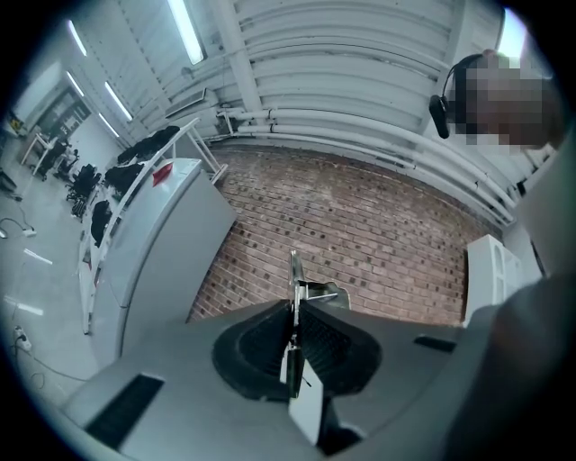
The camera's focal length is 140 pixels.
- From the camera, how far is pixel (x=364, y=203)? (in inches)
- ~41.1 in
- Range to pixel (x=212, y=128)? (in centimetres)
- ~154.8 cm
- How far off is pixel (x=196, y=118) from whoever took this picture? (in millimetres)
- ~840 mm
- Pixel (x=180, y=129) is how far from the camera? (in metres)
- ~0.786 m
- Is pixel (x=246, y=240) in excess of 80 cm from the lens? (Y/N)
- Y
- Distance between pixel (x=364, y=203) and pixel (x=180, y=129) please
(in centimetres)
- ~168.0 cm
